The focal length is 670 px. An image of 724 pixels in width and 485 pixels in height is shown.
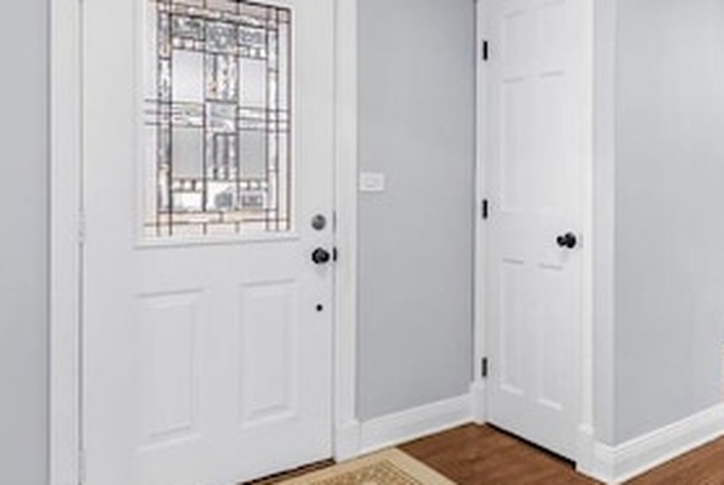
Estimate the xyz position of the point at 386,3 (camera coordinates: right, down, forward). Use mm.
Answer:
(129, -1112, 3025)

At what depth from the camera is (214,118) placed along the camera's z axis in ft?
8.99

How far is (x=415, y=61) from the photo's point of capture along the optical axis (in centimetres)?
312

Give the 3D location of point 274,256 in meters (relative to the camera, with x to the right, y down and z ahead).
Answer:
(-0.33, 0.05, 2.89)

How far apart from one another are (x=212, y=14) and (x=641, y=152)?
1.87 meters

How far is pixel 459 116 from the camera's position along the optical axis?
3.27 meters

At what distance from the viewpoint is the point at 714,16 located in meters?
2.94

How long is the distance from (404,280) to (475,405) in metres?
0.79

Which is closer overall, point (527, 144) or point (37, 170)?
point (37, 170)

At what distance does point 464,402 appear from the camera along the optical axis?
135 inches

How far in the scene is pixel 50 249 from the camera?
98.0 inches

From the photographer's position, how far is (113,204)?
258 cm

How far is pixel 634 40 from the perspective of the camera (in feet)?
8.63

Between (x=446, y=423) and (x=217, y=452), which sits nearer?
(x=217, y=452)

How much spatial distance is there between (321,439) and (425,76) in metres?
1.71

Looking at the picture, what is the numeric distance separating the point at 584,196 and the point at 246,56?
1.53 m

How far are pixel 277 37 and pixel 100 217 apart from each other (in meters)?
0.98

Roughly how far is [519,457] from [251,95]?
6.44ft

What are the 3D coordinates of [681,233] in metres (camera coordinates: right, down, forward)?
(1.51, -0.04, 2.93)

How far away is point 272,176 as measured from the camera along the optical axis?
2869 millimetres
